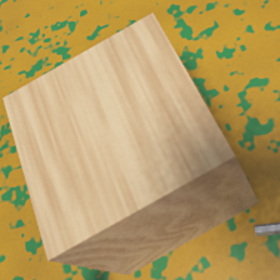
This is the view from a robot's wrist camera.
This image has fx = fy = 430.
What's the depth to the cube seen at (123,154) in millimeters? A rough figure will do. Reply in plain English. Close to 114 millimetres.
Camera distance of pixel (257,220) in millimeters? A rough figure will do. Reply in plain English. The camera is 148 millimetres from pixel (257,220).
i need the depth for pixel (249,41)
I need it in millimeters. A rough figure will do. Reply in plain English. I'd estimate 173 millimetres.
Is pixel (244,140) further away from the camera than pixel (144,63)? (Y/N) Y
